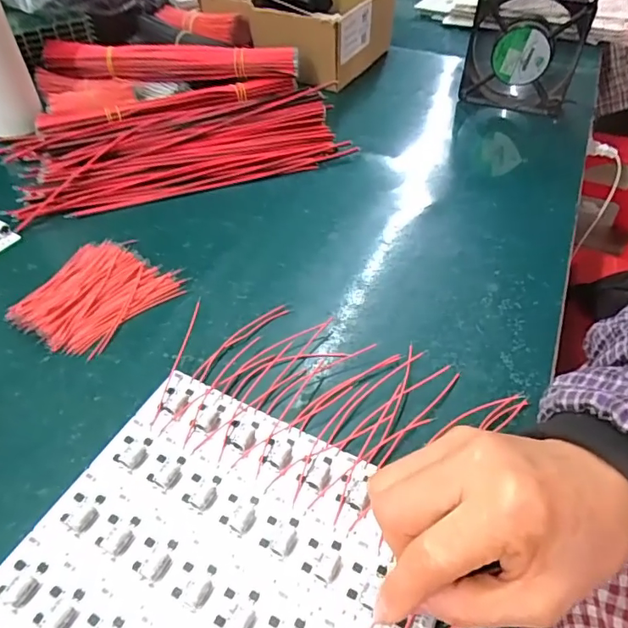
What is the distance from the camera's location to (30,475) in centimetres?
28.3

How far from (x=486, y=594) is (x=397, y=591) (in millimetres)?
37

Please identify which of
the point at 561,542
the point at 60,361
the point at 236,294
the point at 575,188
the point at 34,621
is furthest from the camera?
the point at 575,188

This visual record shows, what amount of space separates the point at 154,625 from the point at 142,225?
12.83 inches

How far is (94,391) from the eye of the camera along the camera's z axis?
324mm

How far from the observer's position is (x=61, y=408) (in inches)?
12.40

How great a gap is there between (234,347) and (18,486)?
152 millimetres

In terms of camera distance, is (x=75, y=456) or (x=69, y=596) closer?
(x=69, y=596)

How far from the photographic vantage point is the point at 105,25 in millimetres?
631

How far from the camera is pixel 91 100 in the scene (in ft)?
1.865

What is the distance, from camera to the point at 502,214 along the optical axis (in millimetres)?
459

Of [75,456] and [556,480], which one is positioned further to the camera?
[75,456]

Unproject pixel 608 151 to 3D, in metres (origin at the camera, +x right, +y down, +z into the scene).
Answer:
(0.384, -0.212, 0.635)

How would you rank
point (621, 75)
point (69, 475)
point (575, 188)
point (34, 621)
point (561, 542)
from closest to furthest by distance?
point (561, 542) < point (34, 621) < point (69, 475) < point (575, 188) < point (621, 75)

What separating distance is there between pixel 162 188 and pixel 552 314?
366 millimetres

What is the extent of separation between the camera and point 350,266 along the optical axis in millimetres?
403

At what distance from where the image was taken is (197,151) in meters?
0.492

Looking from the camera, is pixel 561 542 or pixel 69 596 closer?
pixel 561 542

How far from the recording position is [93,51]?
1.889 feet

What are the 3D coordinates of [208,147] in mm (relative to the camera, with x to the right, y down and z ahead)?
(-107, -169, 493)

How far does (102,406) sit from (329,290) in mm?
183

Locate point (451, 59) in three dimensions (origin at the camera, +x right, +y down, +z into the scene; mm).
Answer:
(196, -363, 696)

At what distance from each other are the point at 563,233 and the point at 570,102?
233mm
